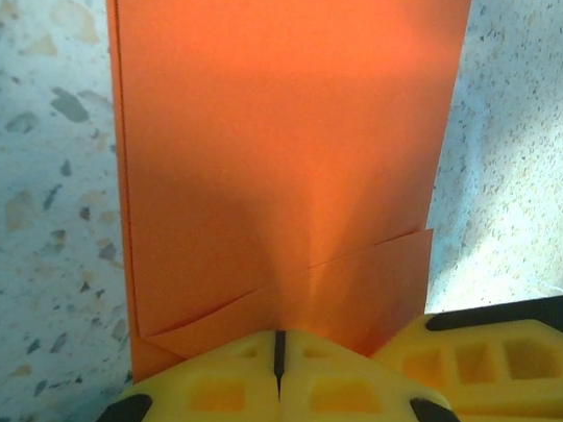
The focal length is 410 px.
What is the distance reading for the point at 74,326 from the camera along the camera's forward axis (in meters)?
0.060

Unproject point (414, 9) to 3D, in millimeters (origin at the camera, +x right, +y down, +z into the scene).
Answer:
(32, -48, 97)

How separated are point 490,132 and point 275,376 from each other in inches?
5.03

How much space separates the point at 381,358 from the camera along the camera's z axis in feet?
0.351

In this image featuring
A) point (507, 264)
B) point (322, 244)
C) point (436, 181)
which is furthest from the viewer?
point (507, 264)

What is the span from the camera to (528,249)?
0.782ft

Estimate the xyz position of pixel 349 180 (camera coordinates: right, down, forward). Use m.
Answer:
(0.016, -0.007, 0.097)

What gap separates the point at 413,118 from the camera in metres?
0.109

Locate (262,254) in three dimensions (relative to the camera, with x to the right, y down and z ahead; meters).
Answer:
(-0.004, 0.009, 0.084)

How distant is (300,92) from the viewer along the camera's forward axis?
0.079m

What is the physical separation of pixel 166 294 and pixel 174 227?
1.2cm

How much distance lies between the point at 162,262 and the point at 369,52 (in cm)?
6.3

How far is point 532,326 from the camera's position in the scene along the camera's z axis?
98 mm

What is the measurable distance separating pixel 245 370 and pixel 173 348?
14 millimetres

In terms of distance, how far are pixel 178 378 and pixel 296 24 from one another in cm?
6.6

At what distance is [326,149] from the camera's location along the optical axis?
89mm

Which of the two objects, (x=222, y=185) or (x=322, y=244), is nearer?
(x=222, y=185)

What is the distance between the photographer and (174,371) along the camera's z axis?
0.071 m

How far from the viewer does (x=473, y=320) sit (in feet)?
0.347

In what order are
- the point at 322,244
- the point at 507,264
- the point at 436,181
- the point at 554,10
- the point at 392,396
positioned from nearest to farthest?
1. the point at 392,396
2. the point at 322,244
3. the point at 436,181
4. the point at 554,10
5. the point at 507,264

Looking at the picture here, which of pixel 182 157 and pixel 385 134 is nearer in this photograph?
pixel 182 157

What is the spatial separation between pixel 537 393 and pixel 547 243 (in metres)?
0.225

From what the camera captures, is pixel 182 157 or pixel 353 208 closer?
pixel 182 157
